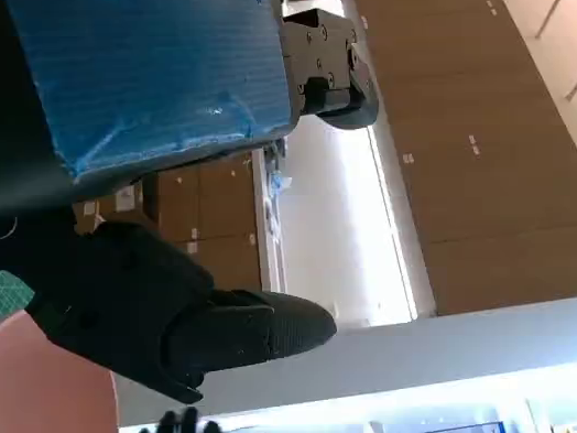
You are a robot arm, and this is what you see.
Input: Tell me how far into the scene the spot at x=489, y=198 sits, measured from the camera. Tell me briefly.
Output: It's 1.85 m away.
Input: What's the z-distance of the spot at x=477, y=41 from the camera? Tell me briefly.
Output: I'd estimate 2.27 m.
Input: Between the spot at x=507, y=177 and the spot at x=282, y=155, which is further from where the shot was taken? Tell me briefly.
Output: That would be the spot at x=282, y=155.
